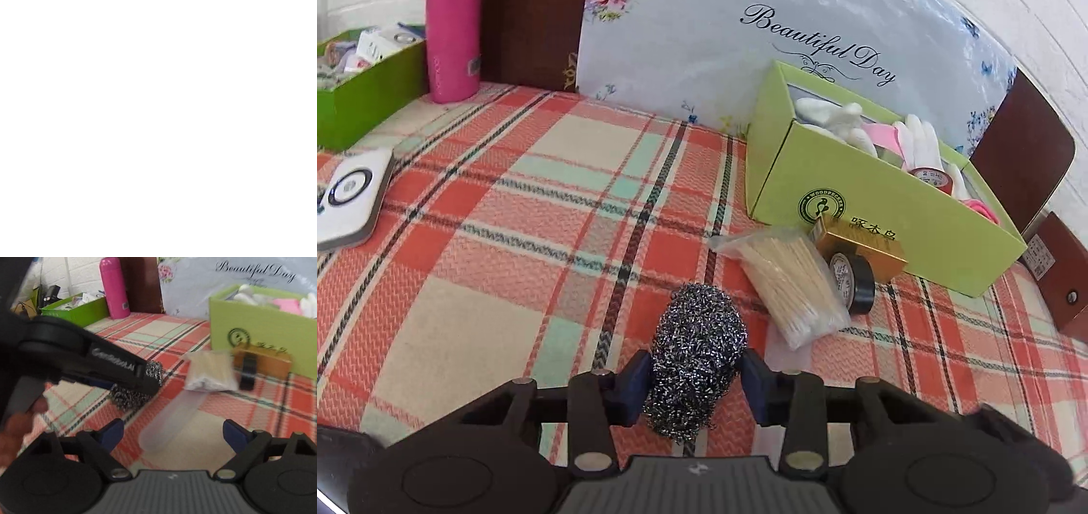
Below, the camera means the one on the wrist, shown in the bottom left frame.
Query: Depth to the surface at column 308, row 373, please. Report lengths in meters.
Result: It's roughly 0.192 m from the lens.
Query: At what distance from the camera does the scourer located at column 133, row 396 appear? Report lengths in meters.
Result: Looks like 0.195 m.
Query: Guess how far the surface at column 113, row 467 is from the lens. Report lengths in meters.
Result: It's 0.063 m away.
